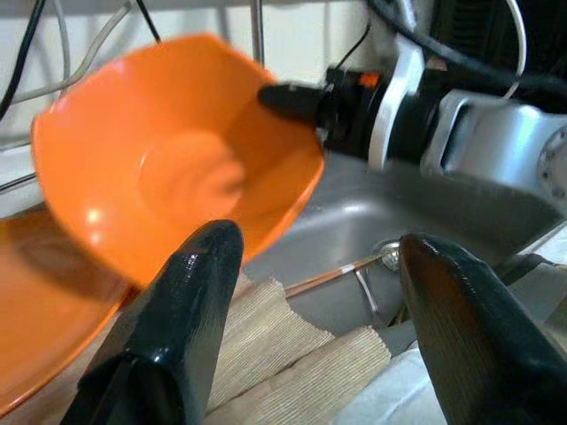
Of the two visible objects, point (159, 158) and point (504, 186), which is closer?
point (504, 186)

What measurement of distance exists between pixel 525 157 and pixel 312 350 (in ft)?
0.542

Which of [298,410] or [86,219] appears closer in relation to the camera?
[298,410]

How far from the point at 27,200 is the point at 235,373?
0.350 m

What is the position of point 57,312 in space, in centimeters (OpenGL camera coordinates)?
(-16.5, -6.9, -26.0)

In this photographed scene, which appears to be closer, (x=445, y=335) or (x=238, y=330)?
(x=445, y=335)

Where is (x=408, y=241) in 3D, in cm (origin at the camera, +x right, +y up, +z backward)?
(3.3, -0.7, -9.9)

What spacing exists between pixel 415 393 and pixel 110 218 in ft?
0.753

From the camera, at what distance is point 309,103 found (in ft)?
0.821

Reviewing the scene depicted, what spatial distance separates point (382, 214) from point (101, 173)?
0.526 metres

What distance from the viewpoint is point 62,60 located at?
438 millimetres

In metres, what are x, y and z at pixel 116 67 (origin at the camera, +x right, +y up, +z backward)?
(-0.131, 0.114, -0.275)

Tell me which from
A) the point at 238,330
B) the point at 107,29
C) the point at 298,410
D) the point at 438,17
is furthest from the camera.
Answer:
the point at 438,17

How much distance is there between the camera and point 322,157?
261 mm

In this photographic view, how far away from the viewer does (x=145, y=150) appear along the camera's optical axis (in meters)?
0.296

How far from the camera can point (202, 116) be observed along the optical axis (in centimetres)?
30.0

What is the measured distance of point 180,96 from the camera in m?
0.294

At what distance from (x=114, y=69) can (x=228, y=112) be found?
90mm

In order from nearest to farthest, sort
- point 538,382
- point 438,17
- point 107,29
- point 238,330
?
point 538,382, point 238,330, point 107,29, point 438,17

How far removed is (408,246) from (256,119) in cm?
21.8

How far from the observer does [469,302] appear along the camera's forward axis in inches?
2.66

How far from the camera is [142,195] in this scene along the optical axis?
0.284m

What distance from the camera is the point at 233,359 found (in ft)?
0.733
